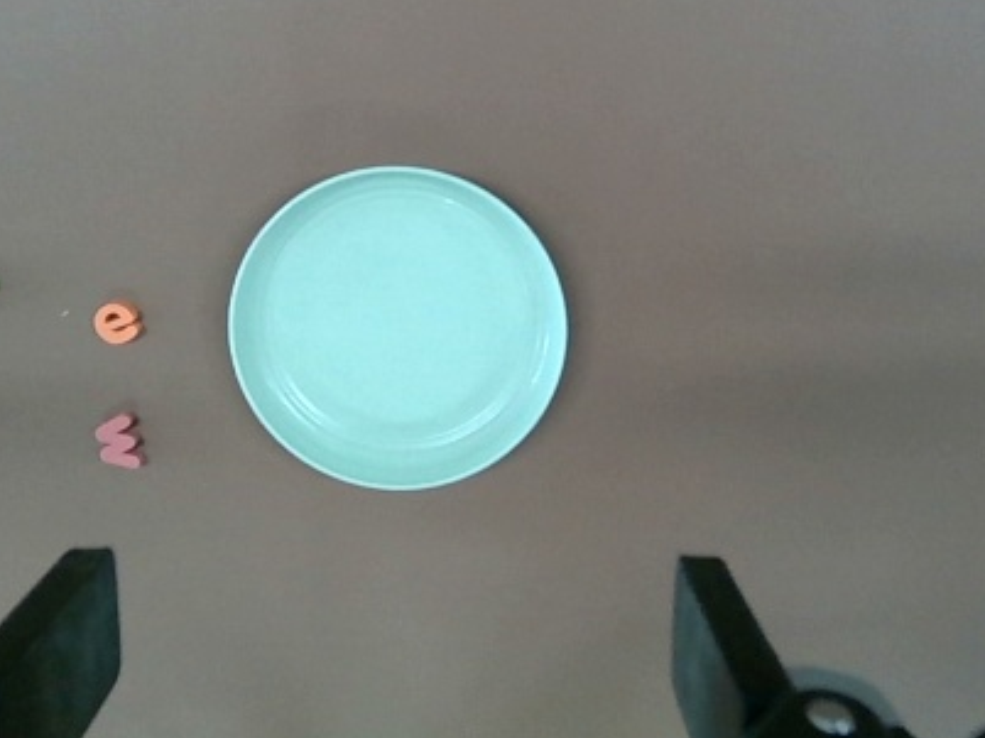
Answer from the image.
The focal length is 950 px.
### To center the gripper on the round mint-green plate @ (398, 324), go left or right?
Left.

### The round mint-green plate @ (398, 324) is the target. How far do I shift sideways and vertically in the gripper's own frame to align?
Left: 2.7 cm, down: 4.4 cm.

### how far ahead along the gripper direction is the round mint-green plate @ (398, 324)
41.1 cm.

